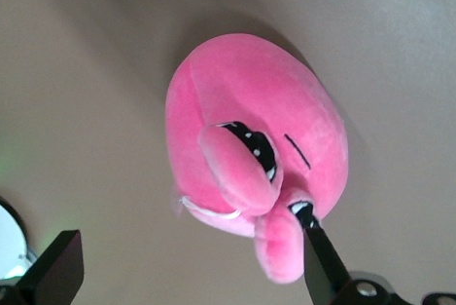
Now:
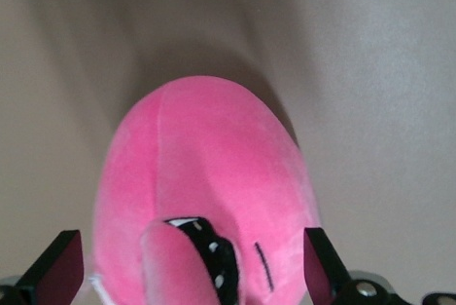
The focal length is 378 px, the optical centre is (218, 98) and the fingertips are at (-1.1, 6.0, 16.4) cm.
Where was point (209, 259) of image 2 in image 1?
[247, 141]
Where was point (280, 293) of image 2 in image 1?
[318, 169]
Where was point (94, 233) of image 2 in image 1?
[173, 170]
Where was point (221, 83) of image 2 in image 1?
[231, 36]
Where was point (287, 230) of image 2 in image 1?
[306, 120]
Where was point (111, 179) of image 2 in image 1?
[172, 127]
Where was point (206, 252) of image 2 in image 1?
[244, 138]
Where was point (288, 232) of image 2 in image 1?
[308, 122]
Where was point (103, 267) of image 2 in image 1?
[186, 190]
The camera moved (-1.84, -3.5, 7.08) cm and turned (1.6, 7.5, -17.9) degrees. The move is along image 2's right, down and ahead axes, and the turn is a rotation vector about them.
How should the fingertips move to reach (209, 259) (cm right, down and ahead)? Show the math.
Match in image 1: (247, 141)
Lens distortion: small
Without the rotation = (247, 141) rotated by (-1.6, -7.5, 17.9) degrees = (182, 151)
Disparity in y = 151 - 259 = -108 px
Pixels from centre = 151 - 98 = 53 px
Depth = (focal length * move down - pixels from centre * move ahead) / disparity = (378 * (-3.5) - 53 * 7.08) / (-108) = (-1323 - 375.24) / (-108) = -1698.24 / (-108) = 15.7 cm
Right of the camera = (x - centre x) * depth / focal length = (209 - 218) * 15.7 / 378 = -0.4 cm
Down from the camera = (y - centre y) * depth / focal length = (259 - 98) * 15.7 / 378 = 6.7 cm
Offset = (right, down, depth) - fingertips = (-0.4, 6.7, 15.7) - (-1.1, 6.0, 16.4) = (0.7, 0.7, -0.7) cm
Between the fingers? yes
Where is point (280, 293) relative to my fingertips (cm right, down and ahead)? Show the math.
Match in image 1: (318, 169)
Lens distortion: small
Without the rotation = (318, 169) rotated by (-1.6, -7.5, 17.9) degrees = (240, 198)
Disparity in y = 198 - 293 = -95 px
Pixels from centre = 198 - 98 = 100 px
Depth = (focal length * move down - pixels from centre * move ahead) / disparity = (378 * (-3.5) - 100 * 7.08) / (-95) = (-1323 - 708) / (-95) = -2031 / (-95) = 21.4 cm
Right of the camera: about 3.6 cm
Down from the camera: about 11.2 cm
Offset = (right, down, depth) - fingertips = (3.6, 11.2, 21.4) - (-1.1, 6.0, 16.4) = (4.7, 5.2, 5.0) cm
Between the fingers? no
